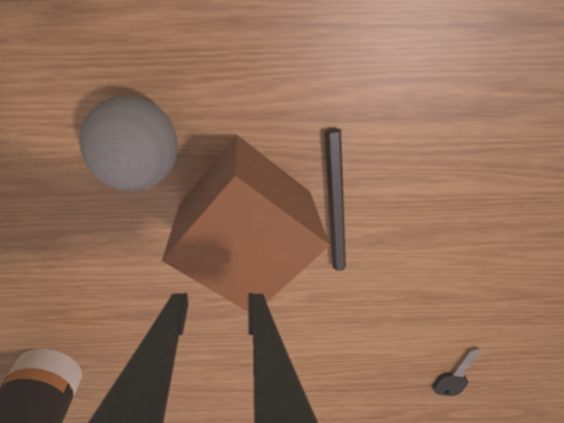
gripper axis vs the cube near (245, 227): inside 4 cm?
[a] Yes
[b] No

a

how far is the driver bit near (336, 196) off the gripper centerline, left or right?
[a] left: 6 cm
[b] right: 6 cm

b

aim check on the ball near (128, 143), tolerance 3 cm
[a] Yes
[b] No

b

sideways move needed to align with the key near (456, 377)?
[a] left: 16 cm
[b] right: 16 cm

b

